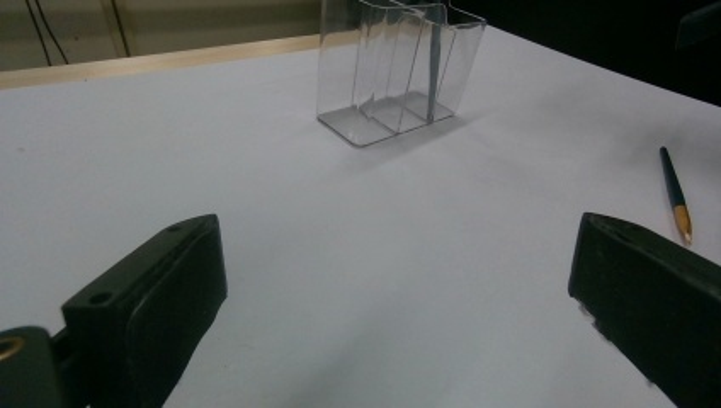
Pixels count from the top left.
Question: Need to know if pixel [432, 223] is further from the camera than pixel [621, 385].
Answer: Yes.

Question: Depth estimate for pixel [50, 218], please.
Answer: The depth is 193 mm.

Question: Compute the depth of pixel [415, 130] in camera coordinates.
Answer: The depth is 320 mm.

